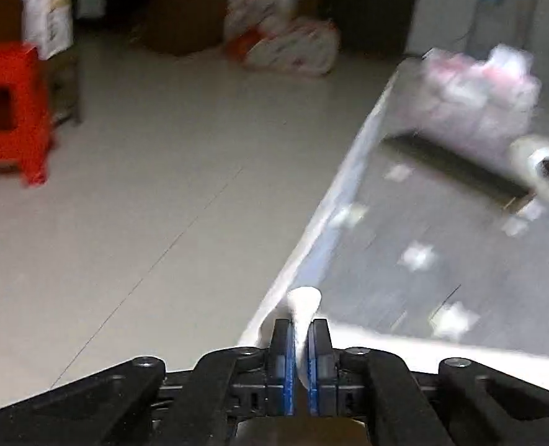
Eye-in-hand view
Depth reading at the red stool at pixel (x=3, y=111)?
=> The depth is 1.49 m.
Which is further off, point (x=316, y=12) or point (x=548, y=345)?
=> Point (x=316, y=12) is deeper.
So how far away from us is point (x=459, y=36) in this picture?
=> Looks like 4.30 m.
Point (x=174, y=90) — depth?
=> Point (x=174, y=90) sits about 2.75 m away.
